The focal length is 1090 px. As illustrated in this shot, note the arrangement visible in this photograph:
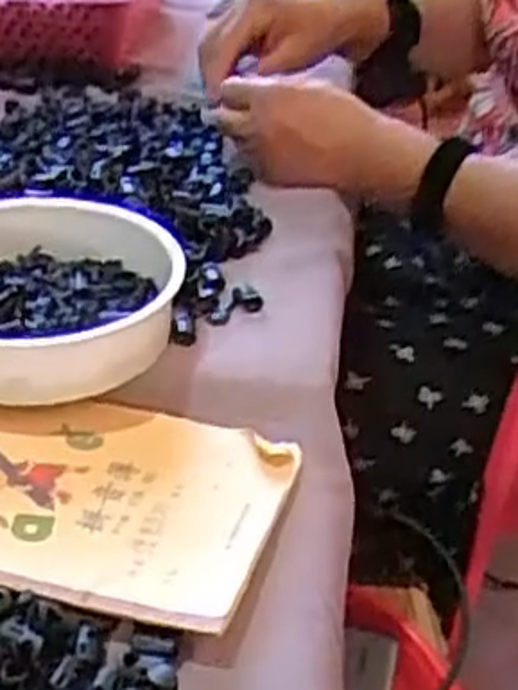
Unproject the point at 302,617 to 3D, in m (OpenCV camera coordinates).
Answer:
(0.019, 0.120, 0.472)

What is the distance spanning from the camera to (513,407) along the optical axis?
2.607 ft

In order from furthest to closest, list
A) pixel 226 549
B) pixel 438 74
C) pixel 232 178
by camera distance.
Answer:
pixel 438 74, pixel 232 178, pixel 226 549

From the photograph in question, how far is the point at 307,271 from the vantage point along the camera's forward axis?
28.71 inches

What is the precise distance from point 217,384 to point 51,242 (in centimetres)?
15.7

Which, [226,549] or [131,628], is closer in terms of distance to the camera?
[131,628]

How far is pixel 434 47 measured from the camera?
1044mm

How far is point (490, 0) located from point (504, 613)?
0.875m

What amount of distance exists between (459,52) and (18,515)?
724 millimetres

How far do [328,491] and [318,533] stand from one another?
35 mm

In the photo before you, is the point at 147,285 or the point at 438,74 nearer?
the point at 147,285

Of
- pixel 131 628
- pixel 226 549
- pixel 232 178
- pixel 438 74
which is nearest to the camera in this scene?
pixel 131 628

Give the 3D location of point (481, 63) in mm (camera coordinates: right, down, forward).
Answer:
(204, -257, 1051)

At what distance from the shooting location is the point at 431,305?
2.881ft

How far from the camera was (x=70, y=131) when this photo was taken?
2.695 feet

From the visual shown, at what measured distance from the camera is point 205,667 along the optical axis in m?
0.439

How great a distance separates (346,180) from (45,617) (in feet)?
1.532

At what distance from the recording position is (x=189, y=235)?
0.710 m

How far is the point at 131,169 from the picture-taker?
76.7 cm

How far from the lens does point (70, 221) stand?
66.6cm

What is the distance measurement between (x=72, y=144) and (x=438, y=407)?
33.0 centimetres

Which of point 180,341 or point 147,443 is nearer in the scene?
point 147,443

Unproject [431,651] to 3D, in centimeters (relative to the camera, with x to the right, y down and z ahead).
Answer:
(11.5, 20.5, 71.7)
